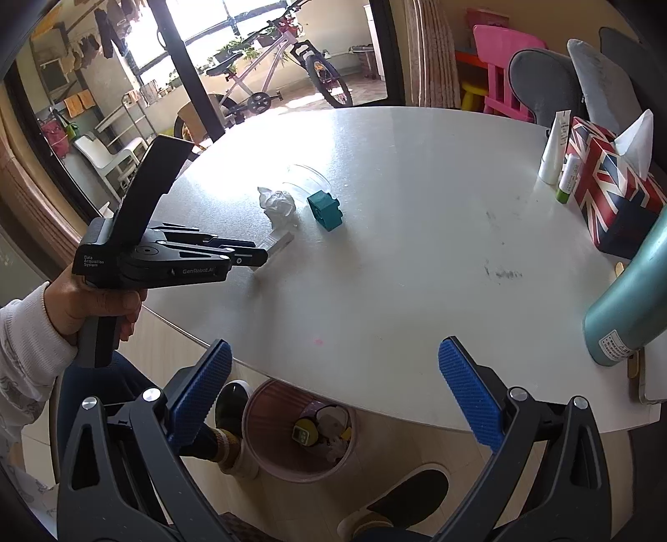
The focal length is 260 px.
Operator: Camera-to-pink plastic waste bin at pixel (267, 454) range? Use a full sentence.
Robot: By my estimate, the pink plastic waste bin at pixel (267, 454) is 38.2cm from the camera.
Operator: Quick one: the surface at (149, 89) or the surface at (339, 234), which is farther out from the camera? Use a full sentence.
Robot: Of the surface at (339, 234) and the surface at (149, 89), the one farther from the camera is the surface at (149, 89).
